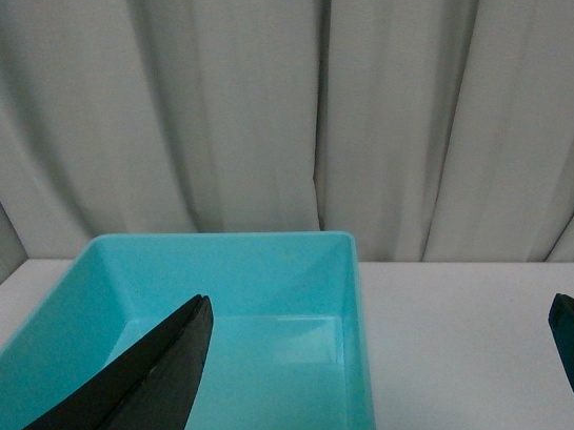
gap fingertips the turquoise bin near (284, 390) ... 11.9 inches
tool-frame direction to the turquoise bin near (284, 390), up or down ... down
